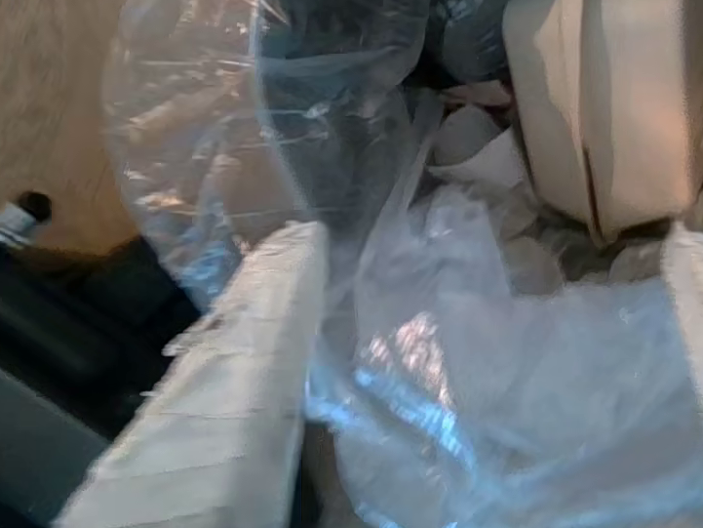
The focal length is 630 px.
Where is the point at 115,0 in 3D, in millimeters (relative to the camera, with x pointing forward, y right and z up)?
(566, -194, 220)

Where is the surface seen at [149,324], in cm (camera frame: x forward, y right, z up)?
(49.2, -14.7, -4.5)

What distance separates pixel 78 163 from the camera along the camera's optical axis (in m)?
0.625

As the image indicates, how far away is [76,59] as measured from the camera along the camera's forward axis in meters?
0.594

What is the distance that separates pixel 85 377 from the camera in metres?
0.402

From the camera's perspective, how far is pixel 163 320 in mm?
501

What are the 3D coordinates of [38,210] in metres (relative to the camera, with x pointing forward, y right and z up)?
(0.503, -0.227, 0.039)

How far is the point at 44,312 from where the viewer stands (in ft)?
1.378

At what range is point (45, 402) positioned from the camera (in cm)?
38.3

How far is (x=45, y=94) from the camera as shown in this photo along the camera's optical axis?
0.616 metres

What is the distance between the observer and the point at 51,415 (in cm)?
38.4

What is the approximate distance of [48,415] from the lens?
15.15 inches
